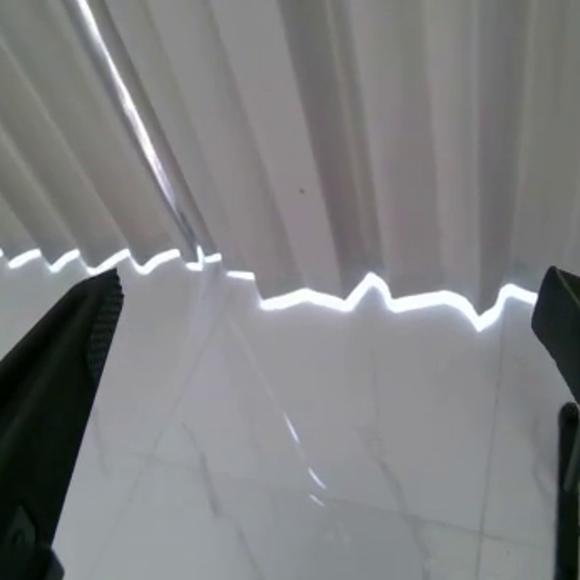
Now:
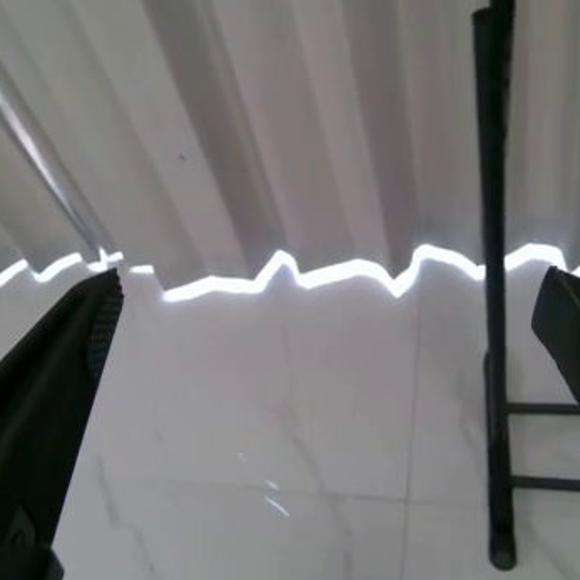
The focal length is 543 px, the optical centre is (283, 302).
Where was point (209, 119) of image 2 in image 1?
[331, 159]
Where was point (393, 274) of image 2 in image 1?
[479, 310]
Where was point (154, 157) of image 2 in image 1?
[272, 185]
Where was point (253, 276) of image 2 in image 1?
[346, 295]
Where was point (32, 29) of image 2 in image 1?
[180, 64]
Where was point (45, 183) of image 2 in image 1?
[159, 187]
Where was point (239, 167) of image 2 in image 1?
[349, 201]
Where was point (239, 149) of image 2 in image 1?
[353, 186]
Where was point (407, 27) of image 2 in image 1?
[536, 102]
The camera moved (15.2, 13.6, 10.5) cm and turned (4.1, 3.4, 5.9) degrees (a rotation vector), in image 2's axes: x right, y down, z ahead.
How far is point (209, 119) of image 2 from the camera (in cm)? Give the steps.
Match in image 1: (331, 159)
Lens distortion: small
With the camera's turn undone = (331, 159) rotated by (-4.1, -3.4, -5.9) degrees = (286, 198)
Shift in y = 198 − 119 = 79 px
Pixels from centre = 198 − 302 = -104 px
Depth = (focal length × move down − pixels from centre × move ahead) ÷ shift = (543 × 13.6 − (-104) × 10.5) ÷ 79 = (7384.8 − (-1092)) ÷ 79 = 8476.8 ÷ 79 = 107.3 cm
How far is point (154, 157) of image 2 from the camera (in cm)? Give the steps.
Match in image 1: (272, 185)
Lens distortion: small
With the camera's turn undone = (272, 185) rotated by (-4.1, -3.4, -5.9) degrees = (230, 228)
Shift in x = 230 − 154 = 76 px
Pixels from centre = 230 − 283 = -53 px
Depth = (focal length × move right − pixels from centre × move ahead) ÷ shift = (543 × 15.2 − (-53) × 10.5) ÷ 76 = (8253.6 − (-556.5)) ÷ 76 = 8810.1 ÷ 76 = 115.9 cm
